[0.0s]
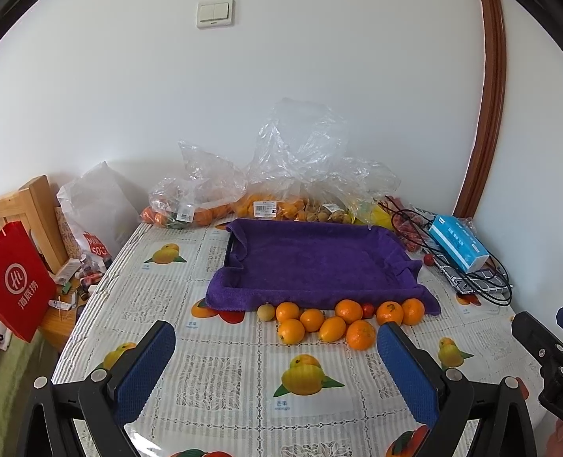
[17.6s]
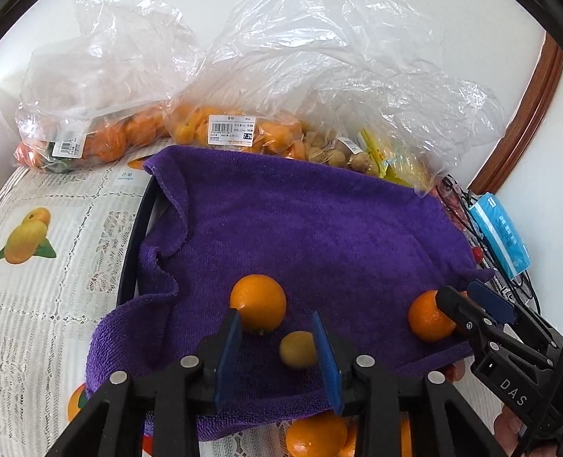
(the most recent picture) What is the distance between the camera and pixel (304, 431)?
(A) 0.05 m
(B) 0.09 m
(B) 0.09 m
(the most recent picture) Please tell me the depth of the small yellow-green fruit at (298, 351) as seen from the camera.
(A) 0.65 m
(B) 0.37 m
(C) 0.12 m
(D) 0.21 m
(C) 0.12 m
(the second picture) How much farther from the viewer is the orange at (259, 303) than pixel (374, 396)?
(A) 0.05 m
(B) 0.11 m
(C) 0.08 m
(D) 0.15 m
(C) 0.08 m
